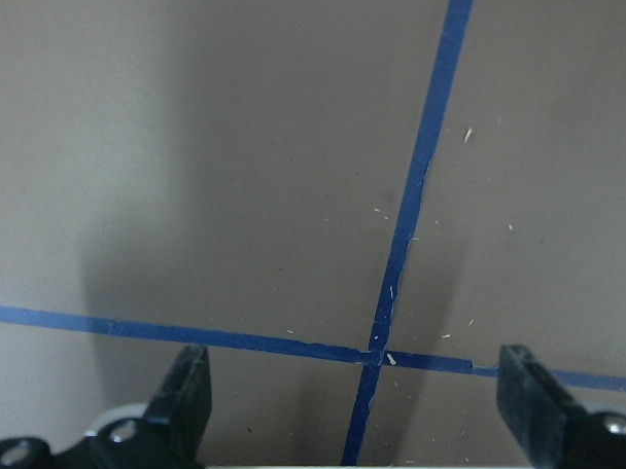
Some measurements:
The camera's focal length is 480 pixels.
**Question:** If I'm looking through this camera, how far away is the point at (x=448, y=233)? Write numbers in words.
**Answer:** two hundred thirty-five millimetres

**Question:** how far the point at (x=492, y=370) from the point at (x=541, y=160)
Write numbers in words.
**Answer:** one hundred eighteen millimetres

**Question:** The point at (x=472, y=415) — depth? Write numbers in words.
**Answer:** two hundred seventy-six millimetres

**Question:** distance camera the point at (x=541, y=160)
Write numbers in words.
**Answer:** two hundred twenty-one millimetres

